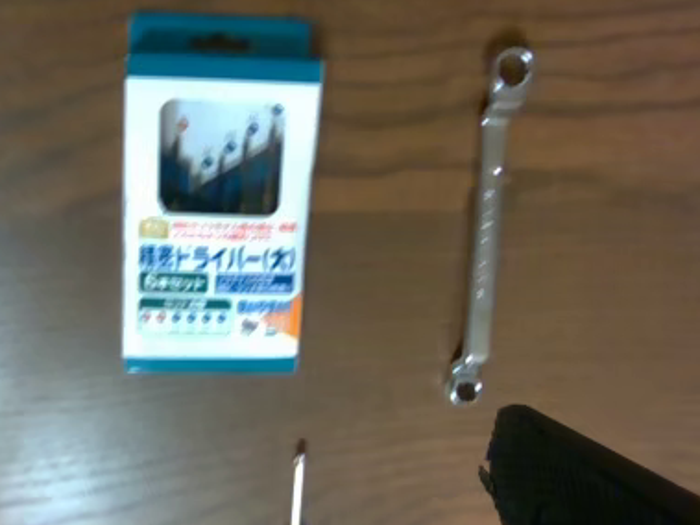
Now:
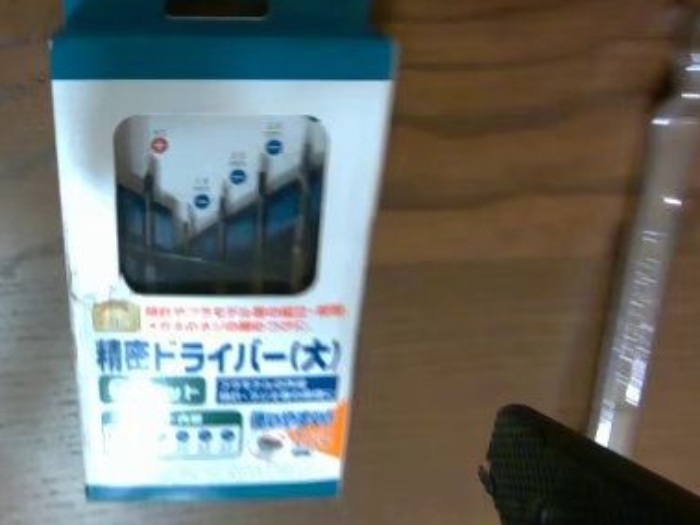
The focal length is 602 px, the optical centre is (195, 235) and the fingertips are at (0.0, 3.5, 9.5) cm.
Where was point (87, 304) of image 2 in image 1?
[136, 219]
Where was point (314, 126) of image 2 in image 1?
[277, 118]
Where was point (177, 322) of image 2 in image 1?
[192, 233]
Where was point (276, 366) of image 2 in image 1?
[253, 266]
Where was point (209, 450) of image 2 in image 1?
[209, 328]
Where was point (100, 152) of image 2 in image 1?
[151, 120]
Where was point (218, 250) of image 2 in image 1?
[218, 189]
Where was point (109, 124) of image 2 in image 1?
[158, 103]
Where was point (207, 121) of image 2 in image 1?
[214, 108]
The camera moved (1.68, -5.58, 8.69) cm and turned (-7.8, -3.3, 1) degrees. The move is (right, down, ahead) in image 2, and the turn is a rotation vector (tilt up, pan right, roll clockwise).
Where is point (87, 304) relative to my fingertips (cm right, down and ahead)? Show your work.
Match in image 1: (136, 219)
Lens distortion: small
Corrected for the turn = (136, 219) rotated by (7.8, 3.3, -1) degrees = (169, 137)
Shift in y = 137 - 304 = -167 px
Pixels from centre = 137 - 235 = -98 px
Depth = (focal length * move down - pixels from centre * move ahead) / shift = (602 * (-5.58) - (-98) * 8.69) / (-167) = (-3359.16 - (-851.62)) / (-167) = -2507.54 / (-167) = 15.0 cm
Right of the camera = (x - centre x) * depth / focal length = (87 - 195) * 15.0 / 602 = -2.7 cm
Down from the camera = (y - centre y) * depth / focal length = (304 - 235) * 15.0 / 602 = 1.7 cm
From the fingertips = (right, down, depth) - fingertips = (-2.7, 1.7, 15.0) - (0.0, 3.5, 9.5) = (-2.7, -1.8, 5.5) cm
Between the fingers? no
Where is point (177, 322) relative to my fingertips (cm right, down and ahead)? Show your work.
Match in image 1: (192, 233)
Lens distortion: small
Corrected for the turn = (192, 233) rotated by (7.8, 3.3, -1) degrees = (226, 150)
Shift in y = 150 - 322 = -172 px
Pixels from centre = 150 - 235 = -85 px
Depth = (focal length * move down - pixels from centre * move ahead) / shift = (602 * (-5.58) - (-85) * 8.69) / (-172) = (-3359.16 - (-738.65)) / (-172) = -2620.51 / (-172) = 15.2 cm
Right of the camera = (x - centre x) * depth / focal length = (177 - 195) * 15.2 / 602 = -0.5 cm
Down from the camera = (y - centre y) * depth / focal length = (322 - 235) * 15.2 / 602 = 2.2 cm
From the fingertips = (right, down, depth) - fingertips = (-0.5, 2.2, 15.2) - (0.0, 3.5, 9.5) = (-0.5, -1.3, 5.7) cm
Between the fingers? no
